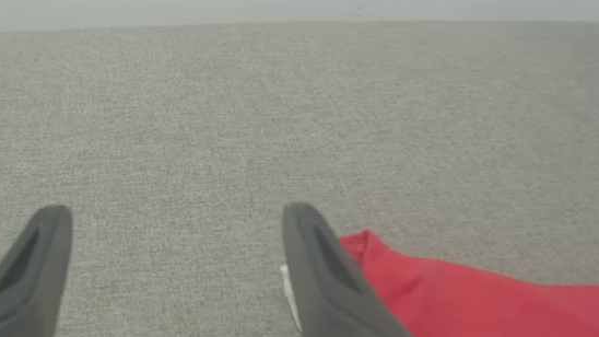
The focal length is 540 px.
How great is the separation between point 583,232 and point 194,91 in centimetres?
22.3

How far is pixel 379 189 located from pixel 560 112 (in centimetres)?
16.0

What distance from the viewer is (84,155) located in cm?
27.1

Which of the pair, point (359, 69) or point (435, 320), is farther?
point (359, 69)

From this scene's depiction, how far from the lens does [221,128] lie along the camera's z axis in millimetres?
307

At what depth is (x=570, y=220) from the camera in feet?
0.953

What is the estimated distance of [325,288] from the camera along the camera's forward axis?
0.085 m

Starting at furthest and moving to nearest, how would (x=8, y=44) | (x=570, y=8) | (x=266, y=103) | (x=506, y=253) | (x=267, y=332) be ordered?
(x=570, y=8) → (x=8, y=44) → (x=266, y=103) → (x=506, y=253) → (x=267, y=332)

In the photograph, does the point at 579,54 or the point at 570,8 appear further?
the point at 570,8

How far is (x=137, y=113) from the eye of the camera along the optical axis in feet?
1.017

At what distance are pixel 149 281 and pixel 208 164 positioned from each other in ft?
0.270

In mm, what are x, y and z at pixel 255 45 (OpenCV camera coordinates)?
(-34, -94, 414)

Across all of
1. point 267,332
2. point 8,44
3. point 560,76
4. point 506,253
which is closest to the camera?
point 267,332

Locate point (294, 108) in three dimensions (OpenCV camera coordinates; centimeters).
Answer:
(-0.3, -3.7, 33.6)

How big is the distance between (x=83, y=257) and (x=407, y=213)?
155 millimetres

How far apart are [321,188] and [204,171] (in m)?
0.060

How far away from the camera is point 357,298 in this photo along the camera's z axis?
0.083m

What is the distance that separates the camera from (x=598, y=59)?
1.484 feet

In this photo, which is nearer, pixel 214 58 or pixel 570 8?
pixel 214 58

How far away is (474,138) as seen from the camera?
1.099 ft

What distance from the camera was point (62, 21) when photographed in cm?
55.6

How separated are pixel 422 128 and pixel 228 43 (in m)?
0.165

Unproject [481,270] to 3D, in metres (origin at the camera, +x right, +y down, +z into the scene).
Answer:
(0.077, 0.044, 0.248)
